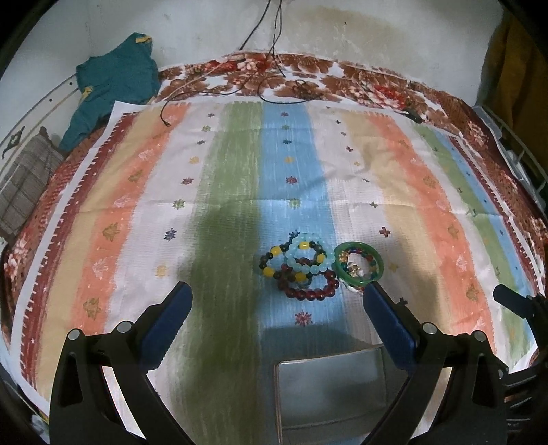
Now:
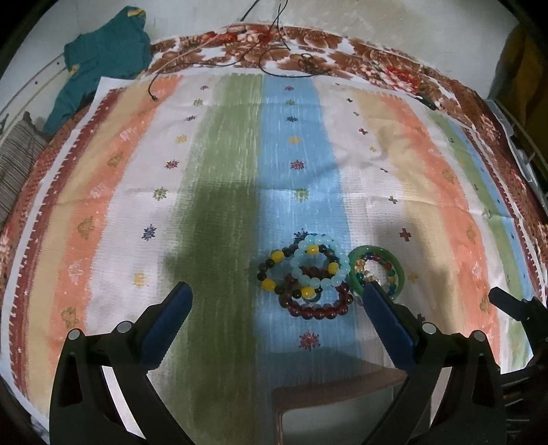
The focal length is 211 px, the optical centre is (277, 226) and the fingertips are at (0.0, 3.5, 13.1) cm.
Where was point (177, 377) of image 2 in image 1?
[190, 350]
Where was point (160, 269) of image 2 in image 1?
[179, 262]
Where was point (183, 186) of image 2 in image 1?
[197, 198]
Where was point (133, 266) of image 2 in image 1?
[156, 261]
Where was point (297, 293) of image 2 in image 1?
[291, 278]
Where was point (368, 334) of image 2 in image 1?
[355, 314]
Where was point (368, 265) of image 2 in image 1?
[352, 257]
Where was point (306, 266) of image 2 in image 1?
[299, 258]
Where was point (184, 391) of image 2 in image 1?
[196, 361]
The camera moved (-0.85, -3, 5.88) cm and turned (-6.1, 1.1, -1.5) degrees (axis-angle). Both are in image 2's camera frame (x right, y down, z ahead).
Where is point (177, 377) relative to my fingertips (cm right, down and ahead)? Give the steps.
Match in image 1: (190, 350)
Lens distortion: too large to triangulate
Estimated depth ≈ 15.2 cm
Right of the camera ≈ -10.1 cm
Down from the camera ≈ 15.2 cm
Offset = (right, down, depth) - fingertips = (-10.1, 15.2, 15.2) - (0.0, 3.5, 13.1) = (-10.1, 11.7, 2.1) cm
Between the fingers? no
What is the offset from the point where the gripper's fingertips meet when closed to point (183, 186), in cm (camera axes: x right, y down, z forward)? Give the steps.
Match in image 1: (197, 198)
Lens distortion: too large to triangulate
Estimated depth ≈ 26.0 cm
Right of the camera ≈ -12.8 cm
Down from the camera ≈ -5.4 cm
Offset = (right, down, depth) - fingertips = (-12.8, -5.4, 26.0) - (0.0, 3.5, 13.1) = (-12.8, -8.9, 12.9) cm
Between the fingers? no
